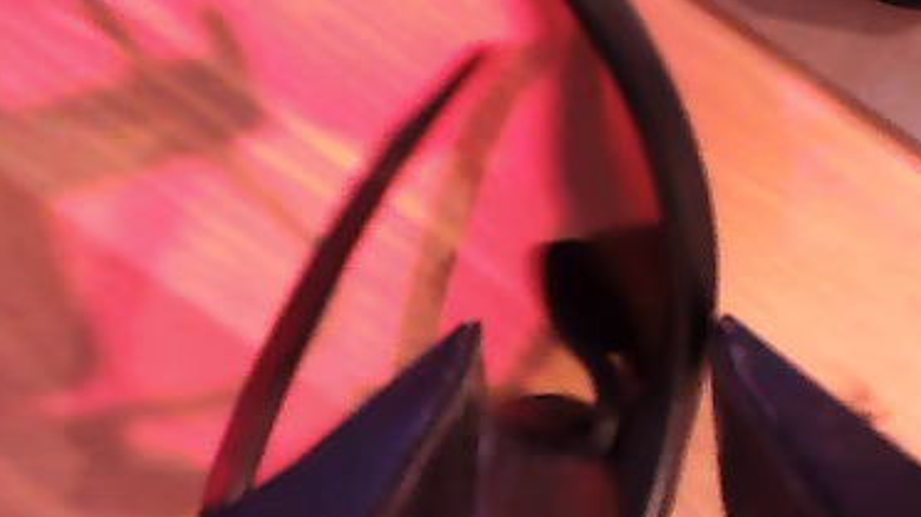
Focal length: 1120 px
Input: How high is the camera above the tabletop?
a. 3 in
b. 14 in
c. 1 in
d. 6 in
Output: d. 6 in
